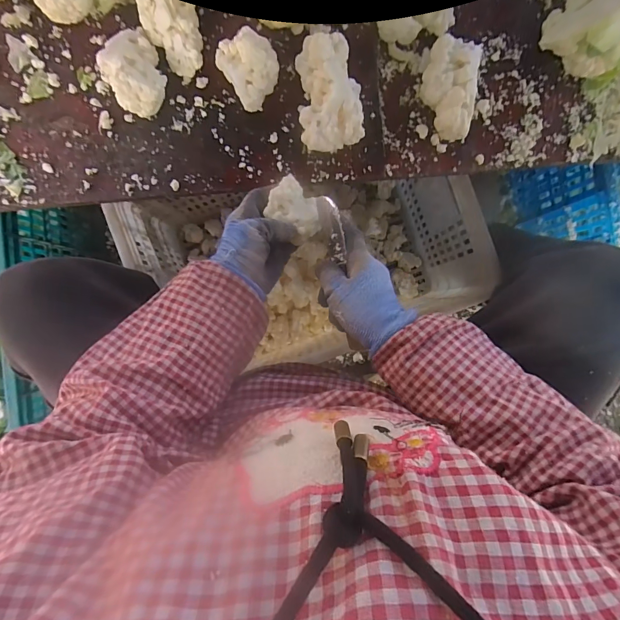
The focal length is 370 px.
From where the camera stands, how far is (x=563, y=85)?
43.3cm

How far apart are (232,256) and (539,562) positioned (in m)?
0.303

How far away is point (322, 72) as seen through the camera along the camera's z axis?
38.0cm

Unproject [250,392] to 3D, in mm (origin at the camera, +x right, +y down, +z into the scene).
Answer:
(-59, 81, 368)

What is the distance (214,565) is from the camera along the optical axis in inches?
5.43

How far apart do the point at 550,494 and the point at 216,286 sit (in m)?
0.306

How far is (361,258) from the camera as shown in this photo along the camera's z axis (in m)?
0.361

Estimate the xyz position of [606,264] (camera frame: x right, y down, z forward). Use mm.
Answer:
(284, -43, 355)

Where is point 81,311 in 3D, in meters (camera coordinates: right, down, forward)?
(-0.237, 0.002, 0.385)

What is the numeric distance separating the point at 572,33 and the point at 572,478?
16.65 inches

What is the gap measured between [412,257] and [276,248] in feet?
1.465

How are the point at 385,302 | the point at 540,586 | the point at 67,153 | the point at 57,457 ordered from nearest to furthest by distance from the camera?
the point at 540,586, the point at 57,457, the point at 385,302, the point at 67,153

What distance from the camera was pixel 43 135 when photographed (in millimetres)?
429

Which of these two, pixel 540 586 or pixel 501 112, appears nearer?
pixel 540 586

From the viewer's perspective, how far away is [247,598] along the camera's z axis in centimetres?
12.9

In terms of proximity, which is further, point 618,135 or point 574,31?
point 618,135

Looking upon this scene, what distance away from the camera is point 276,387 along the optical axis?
372 millimetres

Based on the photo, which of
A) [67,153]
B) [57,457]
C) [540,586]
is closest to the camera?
[540,586]

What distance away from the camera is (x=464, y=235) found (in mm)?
573

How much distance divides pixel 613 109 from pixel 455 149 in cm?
19.0

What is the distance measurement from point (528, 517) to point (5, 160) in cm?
58.0

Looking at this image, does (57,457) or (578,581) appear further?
(57,457)

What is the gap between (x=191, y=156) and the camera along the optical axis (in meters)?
0.429
